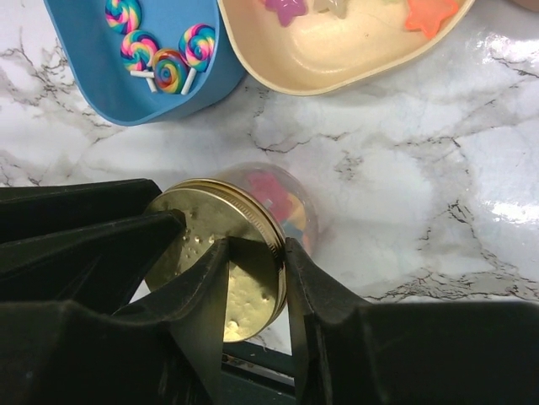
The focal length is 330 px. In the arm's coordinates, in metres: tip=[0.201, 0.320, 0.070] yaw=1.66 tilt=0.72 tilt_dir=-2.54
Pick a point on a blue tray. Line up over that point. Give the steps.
Blue tray: at (119, 96)
Going straight down, the gripper lands at: (258, 248)
Gap right in the picture ≈ -0.112 m
Gap up in the picture ≈ 0.070 m
Picture right, in the arm's axes = (cos(yaw), sin(yaw)) = (cos(1.66), sin(1.66)) = (-0.089, 0.996)
Picture up, in the arm's axes = (-sin(yaw), cos(yaw)) = (-0.996, -0.089)
Move = gap right × picture right + gap up × picture up = -0.112 × (-0.089, 0.996) + 0.070 × (-0.996, -0.089) = (-0.060, -0.118) m
New position = tip + move = (0.201, 0.320) + (-0.060, -0.118) = (0.141, 0.202) m
Length of the move = √((-0.060)² + (-0.118)²) = 0.132 m
Lined up before the move (within 0.02 m)? 0.132 ≥ 0.02, so no
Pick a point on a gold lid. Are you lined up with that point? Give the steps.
Gold lid: at (220, 211)
Going straight down, the gripper lands at: (258, 248)
Gap right in the picture ≈ -0.015 m
Gap up in the picture ≈ 0.017 m
Picture right, in the arm's axes = (cos(yaw), sin(yaw)) = (cos(1.66), sin(1.66)) = (-0.089, 0.996)
Picture up, in the arm's axes = (-sin(yaw), cos(yaw)) = (-0.996, -0.089)
Move = gap right × picture right + gap up × picture up = -0.015 × (-0.089, 0.996) + 0.017 × (-0.996, -0.089) = (-0.016, -0.016) m
New position = tip + move = (0.201, 0.320) + (-0.016, -0.016) = (0.185, 0.304) m
Length of the move = √((-0.016)² + (-0.016)²) = 0.023 m
Lined up (within 0.02 m)? 0.023 ≥ 0.02, so no
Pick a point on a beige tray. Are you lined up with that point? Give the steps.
Beige tray: at (313, 56)
Going straight down, the gripper lands at: (258, 248)
Gap right in the picture ≈ 0.009 m
Gap up in the picture ≈ 0.087 m
Picture right, in the arm's axes = (cos(yaw), sin(yaw)) = (cos(1.66), sin(1.66)) = (-0.089, 0.996)
Picture up, in the arm's axes = (-sin(yaw), cos(yaw)) = (-0.996, -0.089)
Move = gap right × picture right + gap up × picture up = 0.009 × (-0.089, 0.996) + 0.087 × (-0.996, -0.089) = (-0.087, 0.001) m
New position = tip + move = (0.201, 0.320) + (-0.087, 0.001) = (0.114, 0.321) m
Length of the move = √((-0.087)² + 0.001²) = 0.087 m
Lined up (within 0.02 m)? 0.087 ≥ 0.02, so no
